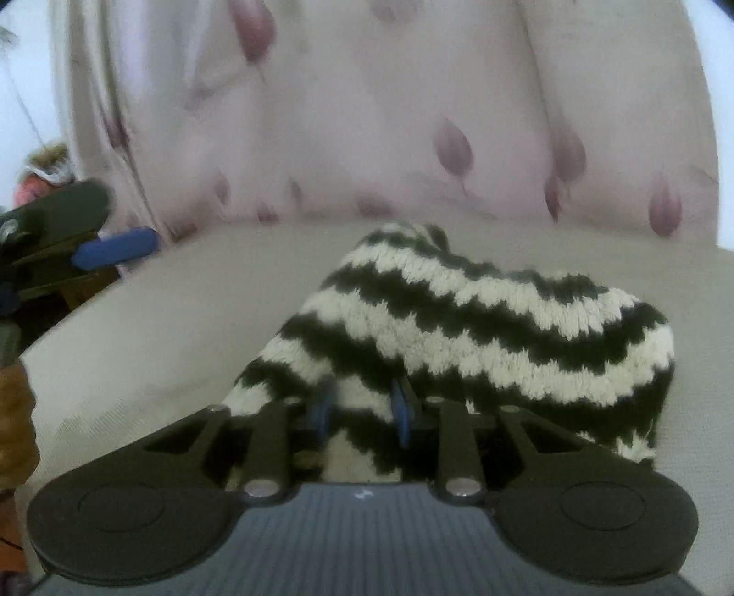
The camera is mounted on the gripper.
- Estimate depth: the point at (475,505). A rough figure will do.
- 5 cm.
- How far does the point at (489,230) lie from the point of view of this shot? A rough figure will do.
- 45 cm.
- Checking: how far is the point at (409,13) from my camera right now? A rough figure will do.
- 32 cm.
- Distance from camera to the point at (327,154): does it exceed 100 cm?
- Nope.
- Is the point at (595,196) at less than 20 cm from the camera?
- Nope.
